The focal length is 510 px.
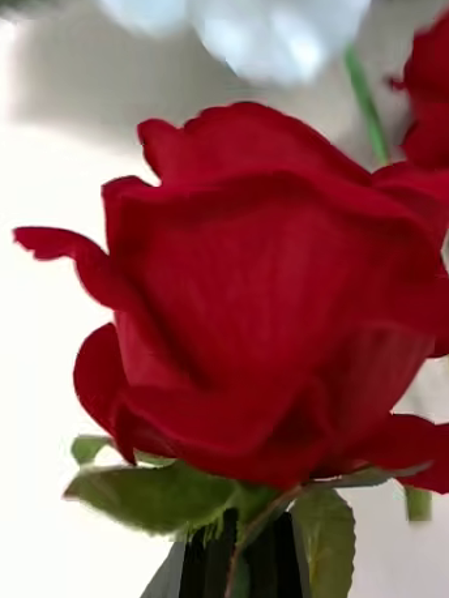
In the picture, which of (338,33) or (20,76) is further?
(20,76)

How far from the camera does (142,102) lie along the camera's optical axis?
0.597 feet

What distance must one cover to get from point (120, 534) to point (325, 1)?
0.181 m

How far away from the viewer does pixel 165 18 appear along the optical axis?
0.359 feet

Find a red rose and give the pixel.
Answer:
[259, 297]

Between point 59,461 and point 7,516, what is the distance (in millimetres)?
27

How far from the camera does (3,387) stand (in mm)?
187

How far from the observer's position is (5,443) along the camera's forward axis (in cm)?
18.8

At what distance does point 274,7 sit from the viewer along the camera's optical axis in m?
0.113

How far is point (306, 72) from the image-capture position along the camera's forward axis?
0.125m

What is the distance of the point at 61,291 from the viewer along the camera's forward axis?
7.30 inches

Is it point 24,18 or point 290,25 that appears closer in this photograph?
point 290,25

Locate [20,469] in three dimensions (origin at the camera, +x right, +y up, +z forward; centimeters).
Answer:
(-7.3, -6.1, 18.8)

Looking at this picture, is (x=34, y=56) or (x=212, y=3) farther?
(x=34, y=56)

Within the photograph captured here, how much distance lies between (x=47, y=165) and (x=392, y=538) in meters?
0.184

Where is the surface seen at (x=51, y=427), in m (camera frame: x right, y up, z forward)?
(-0.062, -0.046, 0.187)

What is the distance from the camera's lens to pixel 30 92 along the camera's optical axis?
0.182m

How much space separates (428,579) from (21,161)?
0.212 meters
